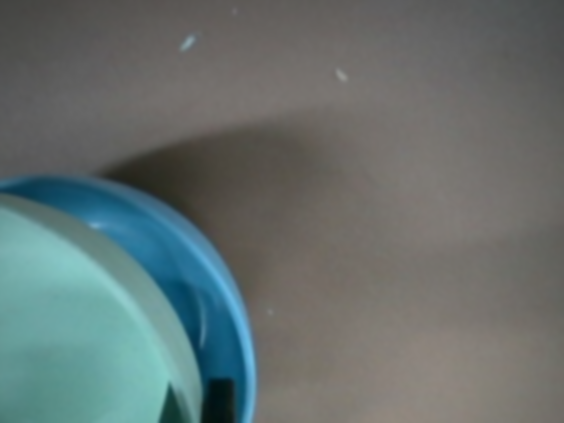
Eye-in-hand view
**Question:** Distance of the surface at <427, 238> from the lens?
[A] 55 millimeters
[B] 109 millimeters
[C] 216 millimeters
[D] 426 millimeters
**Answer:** [C]

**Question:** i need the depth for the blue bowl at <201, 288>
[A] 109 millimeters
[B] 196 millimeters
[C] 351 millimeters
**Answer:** [B]

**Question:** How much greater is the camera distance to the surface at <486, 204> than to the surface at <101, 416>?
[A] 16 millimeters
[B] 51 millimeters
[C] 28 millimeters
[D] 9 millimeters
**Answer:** [C]

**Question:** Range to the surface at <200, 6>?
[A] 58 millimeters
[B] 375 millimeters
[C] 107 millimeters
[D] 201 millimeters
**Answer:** [D]

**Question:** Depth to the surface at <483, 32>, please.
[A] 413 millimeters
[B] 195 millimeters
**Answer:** [B]

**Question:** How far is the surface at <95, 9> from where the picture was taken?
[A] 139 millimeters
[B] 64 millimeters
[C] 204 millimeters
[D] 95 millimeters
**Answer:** [C]

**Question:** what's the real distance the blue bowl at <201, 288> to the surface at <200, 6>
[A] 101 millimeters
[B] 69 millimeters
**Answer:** [A]

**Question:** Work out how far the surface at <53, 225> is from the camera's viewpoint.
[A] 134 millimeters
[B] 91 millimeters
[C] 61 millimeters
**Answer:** [A]

